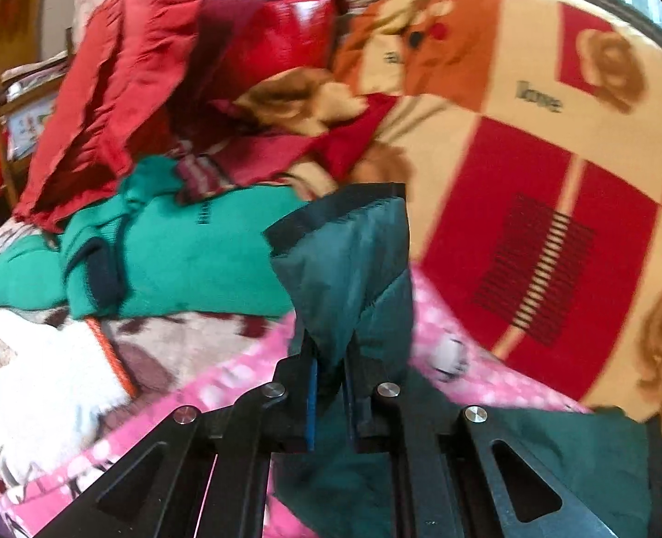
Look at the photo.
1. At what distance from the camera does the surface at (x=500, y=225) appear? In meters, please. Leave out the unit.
0.270
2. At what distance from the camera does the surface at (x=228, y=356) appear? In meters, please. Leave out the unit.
0.183
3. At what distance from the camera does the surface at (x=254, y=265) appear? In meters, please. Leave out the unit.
0.212
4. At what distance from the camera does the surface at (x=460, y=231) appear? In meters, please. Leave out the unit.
0.287
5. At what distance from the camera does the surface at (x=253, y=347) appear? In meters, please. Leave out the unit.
0.189
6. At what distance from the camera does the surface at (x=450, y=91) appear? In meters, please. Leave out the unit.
0.285
